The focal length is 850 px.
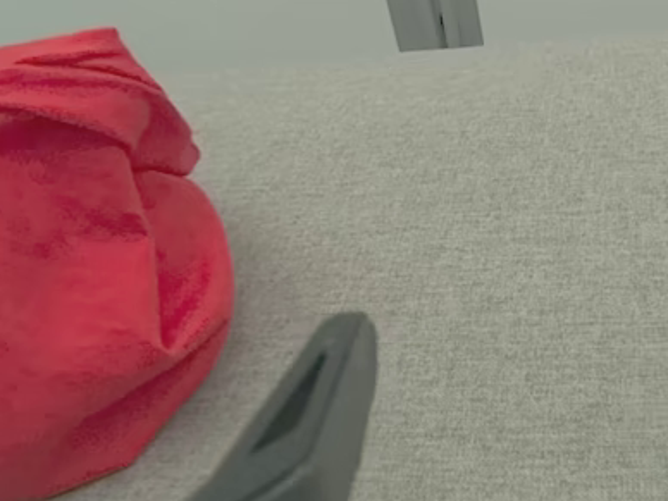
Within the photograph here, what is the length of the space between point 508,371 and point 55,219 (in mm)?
116

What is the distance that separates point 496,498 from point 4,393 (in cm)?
11.4

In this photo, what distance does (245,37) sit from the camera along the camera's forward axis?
0.763 m

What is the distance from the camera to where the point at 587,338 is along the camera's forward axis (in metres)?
0.218

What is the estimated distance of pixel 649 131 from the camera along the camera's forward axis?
0.963 ft

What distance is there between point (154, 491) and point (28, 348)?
0.045m

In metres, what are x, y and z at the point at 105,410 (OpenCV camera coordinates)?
(-0.055, 0.040, 0.225)

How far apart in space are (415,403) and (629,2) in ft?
1.760

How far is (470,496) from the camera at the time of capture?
191mm

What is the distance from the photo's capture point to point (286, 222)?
302mm

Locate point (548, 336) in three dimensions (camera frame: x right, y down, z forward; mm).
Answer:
(57, 23, 223)

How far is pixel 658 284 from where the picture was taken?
22.7 cm

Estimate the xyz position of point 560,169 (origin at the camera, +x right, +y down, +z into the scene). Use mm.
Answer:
(78, -28, 287)

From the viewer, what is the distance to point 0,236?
0.705ft

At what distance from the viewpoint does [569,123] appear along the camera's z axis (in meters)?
0.315

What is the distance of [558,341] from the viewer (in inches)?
8.68

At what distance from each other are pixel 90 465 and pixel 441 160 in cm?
15.6
